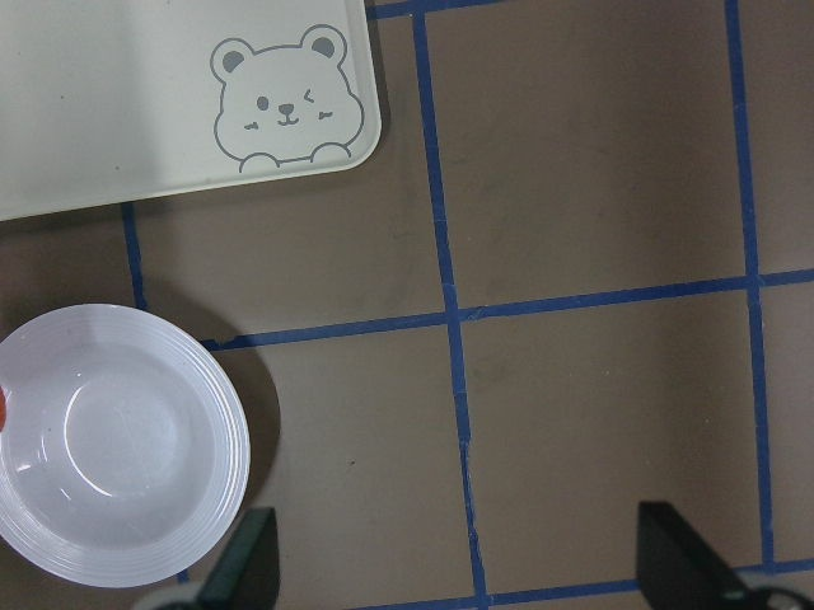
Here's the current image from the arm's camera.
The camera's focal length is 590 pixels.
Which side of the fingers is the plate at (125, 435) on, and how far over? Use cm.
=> Looks like 24.4 centimetres left.
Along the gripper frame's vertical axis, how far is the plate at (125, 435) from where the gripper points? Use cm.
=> Move the gripper 8.3 centimetres down.
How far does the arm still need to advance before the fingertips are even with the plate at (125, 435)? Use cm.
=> Around 31.2 centimetres to go.
